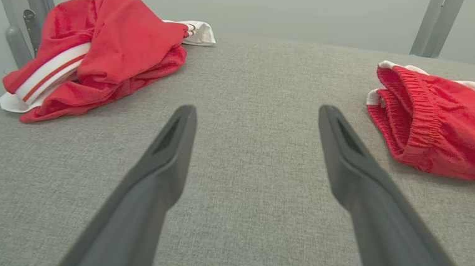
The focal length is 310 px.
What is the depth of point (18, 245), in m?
0.191
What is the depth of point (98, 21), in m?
0.320
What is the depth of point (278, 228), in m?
0.208
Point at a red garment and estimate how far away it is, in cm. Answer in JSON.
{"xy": [110, 43], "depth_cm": 29.0}
